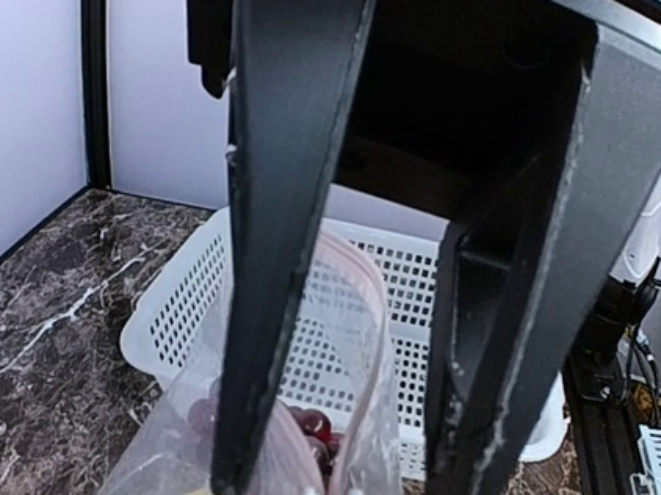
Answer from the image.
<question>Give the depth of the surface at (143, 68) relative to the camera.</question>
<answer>30.1 inches.</answer>
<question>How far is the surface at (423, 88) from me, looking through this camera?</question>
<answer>4.2 inches.</answer>
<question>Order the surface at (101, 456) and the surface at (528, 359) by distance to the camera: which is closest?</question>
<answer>The surface at (528, 359).</answer>
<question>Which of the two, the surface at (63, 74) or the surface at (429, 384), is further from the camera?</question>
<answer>The surface at (63, 74).</answer>
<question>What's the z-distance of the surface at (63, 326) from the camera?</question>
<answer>20.9 inches.</answer>
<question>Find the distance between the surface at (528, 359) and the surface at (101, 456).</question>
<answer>17.1 inches.</answer>
